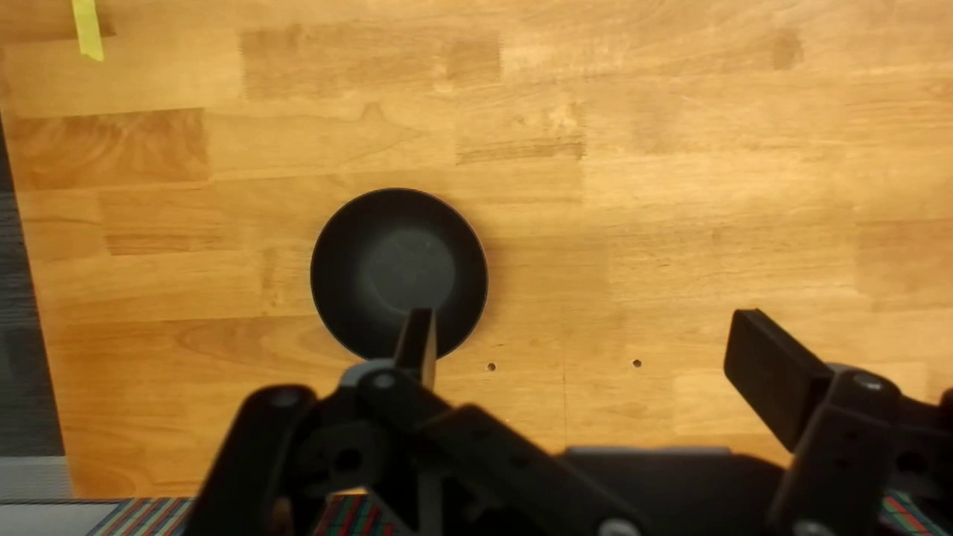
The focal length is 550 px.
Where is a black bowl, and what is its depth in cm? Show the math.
Location: (398, 261)
Edges: (310, 275), (487, 271)
Size in pixels = √((487 − 310)² + (275 − 271)²) = 177 px
Actual size ≈ 18.1 cm
Distance = focal length × actual size / size in pixels = 550 × 18.1 / 177 = 56.2 cm
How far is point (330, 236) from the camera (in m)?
0.56
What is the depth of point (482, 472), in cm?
8.2
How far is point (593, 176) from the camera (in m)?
0.57
